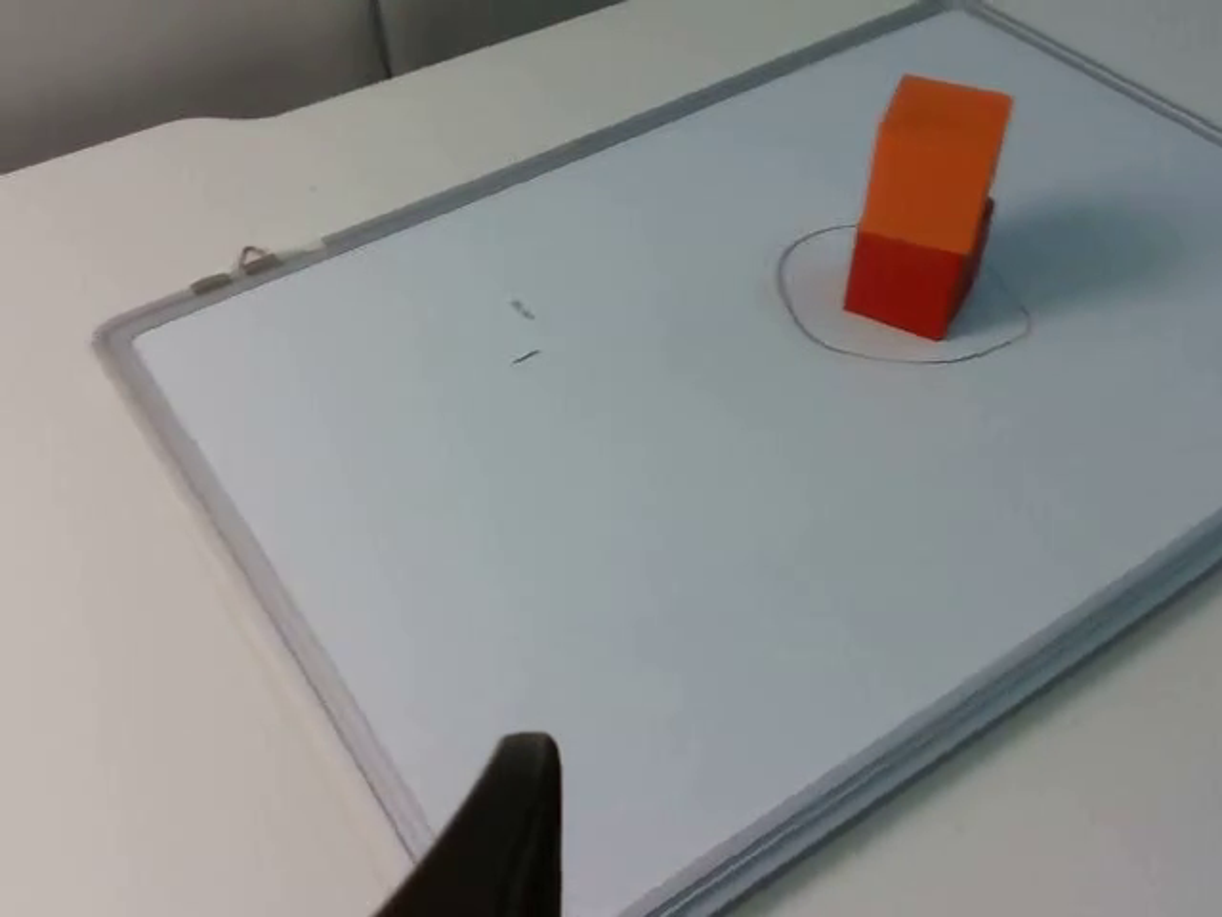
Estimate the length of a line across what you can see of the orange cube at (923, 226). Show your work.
Physical size ≈ 10.8 cm
Edges: (902, 327), (953, 85)
Size in pixels = √((953 − 902)² + (327 − 85)²) = 247 px
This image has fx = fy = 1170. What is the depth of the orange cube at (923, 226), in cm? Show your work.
Distance from the camera = focal length × physical size / size in pixels = 1170 × 10.8 / 247 = 51.2 cm
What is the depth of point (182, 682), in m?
0.45
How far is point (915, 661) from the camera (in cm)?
44.5
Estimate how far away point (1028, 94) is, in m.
0.70
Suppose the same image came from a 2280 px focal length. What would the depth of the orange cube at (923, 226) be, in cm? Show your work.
Distance from the camera = focal length × physical size / size in pixels = 2280 × 10.8 / 247 = 99.7 cm
